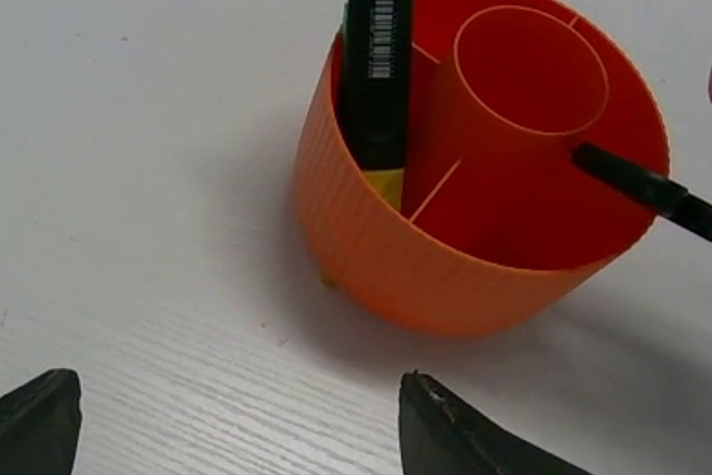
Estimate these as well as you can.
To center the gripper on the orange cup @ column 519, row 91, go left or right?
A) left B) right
B)
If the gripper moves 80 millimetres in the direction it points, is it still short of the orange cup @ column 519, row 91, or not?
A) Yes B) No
A)
